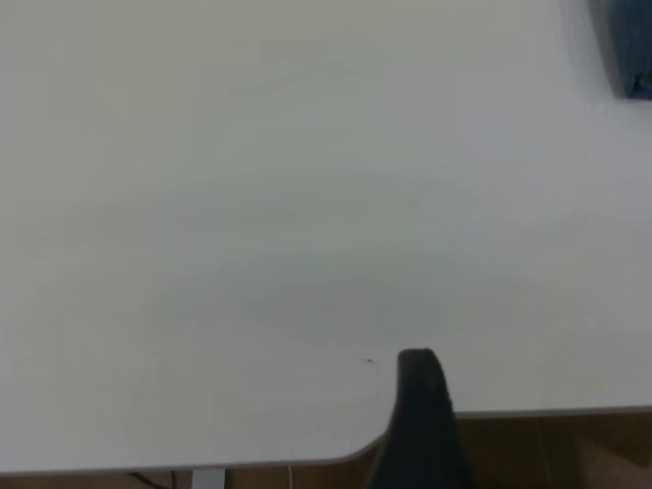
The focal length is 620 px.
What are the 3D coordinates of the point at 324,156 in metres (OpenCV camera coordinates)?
(-0.007, -0.074, 0.481)

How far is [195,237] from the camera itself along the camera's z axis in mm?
447

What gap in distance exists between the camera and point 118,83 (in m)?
0.515

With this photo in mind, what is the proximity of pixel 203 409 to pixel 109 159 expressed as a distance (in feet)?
0.702

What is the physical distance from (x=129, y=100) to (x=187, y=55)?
0.211 feet

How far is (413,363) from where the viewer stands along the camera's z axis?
120mm

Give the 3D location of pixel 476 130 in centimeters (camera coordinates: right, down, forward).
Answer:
(11.2, -9.5, 48.9)

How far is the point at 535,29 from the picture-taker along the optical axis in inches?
21.21

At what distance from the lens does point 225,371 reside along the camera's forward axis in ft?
1.298

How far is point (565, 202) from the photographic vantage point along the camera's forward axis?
455 mm

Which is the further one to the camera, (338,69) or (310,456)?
(338,69)

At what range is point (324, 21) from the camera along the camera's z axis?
54.9 cm

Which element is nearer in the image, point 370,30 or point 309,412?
point 309,412

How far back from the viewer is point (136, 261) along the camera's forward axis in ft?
1.438

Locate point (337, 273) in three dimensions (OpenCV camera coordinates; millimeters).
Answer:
(3, 15, 431)

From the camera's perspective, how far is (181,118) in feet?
1.634

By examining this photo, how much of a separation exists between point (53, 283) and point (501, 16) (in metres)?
0.423

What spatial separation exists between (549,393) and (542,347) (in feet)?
0.099

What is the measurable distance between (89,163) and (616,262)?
389 millimetres

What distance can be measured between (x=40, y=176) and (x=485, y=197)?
33.3 centimetres
